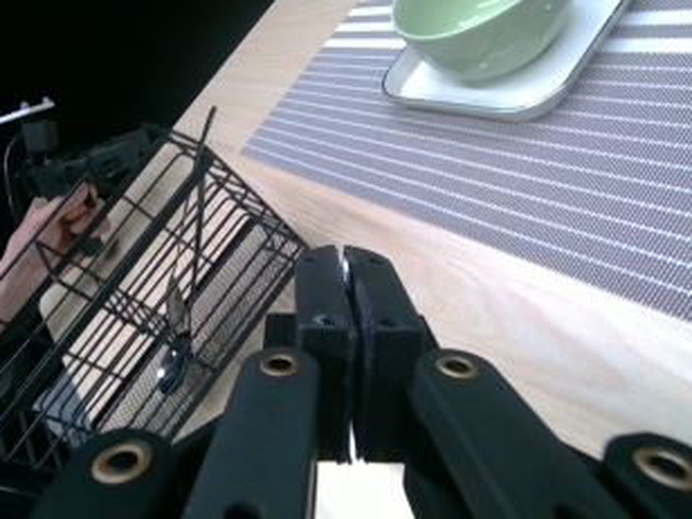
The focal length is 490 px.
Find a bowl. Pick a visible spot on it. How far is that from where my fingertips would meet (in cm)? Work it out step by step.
Where the fingertips would meet: at (327, 277), depth ≈ 11.2 cm
Bowl: at (477, 25), depth ≈ 29.0 cm
Ahead = object depth - fingertip depth = 29.0 - 11.2 = 17.8 cm
Right of the fingertips ≈ 10.4 cm
Down from the fingertips ≈ -14.0 cm
Total distance = sqrt(ahead^2 + right^2 + down^2) = sqrt(17.8^2 + 10.4^2 + (-14.0)^2) = 24.9 cm
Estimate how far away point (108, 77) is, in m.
1.153
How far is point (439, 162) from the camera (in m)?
0.342
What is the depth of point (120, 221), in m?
0.600
